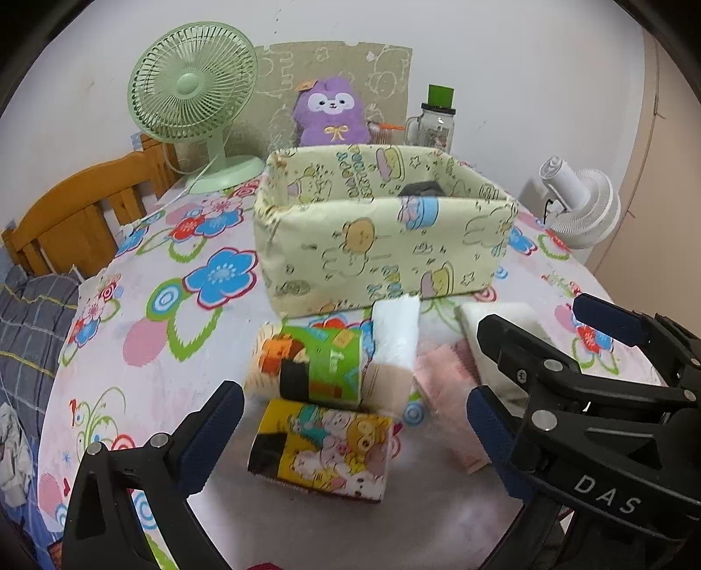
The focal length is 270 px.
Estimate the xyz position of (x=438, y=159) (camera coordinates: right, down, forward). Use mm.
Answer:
(98, -169, 266)

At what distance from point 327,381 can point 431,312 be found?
11.6 cm

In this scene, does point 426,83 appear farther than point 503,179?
No

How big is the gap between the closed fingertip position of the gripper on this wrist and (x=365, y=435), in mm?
35

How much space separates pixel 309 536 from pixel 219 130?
0.52m

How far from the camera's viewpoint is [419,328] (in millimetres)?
214

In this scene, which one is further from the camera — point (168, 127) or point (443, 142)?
point (443, 142)

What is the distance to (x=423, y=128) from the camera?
44.5cm

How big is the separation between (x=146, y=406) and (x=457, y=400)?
229 mm

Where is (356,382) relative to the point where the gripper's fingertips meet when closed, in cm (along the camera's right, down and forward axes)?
(0.2, 1.0, 2.4)

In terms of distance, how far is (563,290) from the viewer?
254mm

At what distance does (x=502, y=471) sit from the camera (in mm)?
64

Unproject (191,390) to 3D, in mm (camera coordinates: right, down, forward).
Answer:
(-120, 62, 167)

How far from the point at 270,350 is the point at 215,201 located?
34.2 cm

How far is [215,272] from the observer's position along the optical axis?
255 millimetres

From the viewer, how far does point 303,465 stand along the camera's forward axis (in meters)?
0.12

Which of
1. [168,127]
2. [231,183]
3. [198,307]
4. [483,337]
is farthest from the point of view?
[231,183]

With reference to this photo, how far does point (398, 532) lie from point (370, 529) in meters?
0.02

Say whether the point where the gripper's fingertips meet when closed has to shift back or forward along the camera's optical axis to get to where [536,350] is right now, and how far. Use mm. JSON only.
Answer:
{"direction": "back", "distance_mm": 50}

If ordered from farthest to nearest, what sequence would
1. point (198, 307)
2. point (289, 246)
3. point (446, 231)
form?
1. point (198, 307)
2. point (446, 231)
3. point (289, 246)

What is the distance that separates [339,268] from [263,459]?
0.409ft

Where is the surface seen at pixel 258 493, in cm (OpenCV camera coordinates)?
(-5.7, 11.1, 12.5)

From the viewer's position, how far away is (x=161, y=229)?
323 mm

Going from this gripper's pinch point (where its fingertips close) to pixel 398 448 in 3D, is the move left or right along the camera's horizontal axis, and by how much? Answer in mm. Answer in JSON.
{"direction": "right", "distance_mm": 28}

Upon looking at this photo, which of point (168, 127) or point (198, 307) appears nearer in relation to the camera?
point (198, 307)

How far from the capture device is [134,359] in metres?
0.18

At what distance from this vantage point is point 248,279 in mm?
248
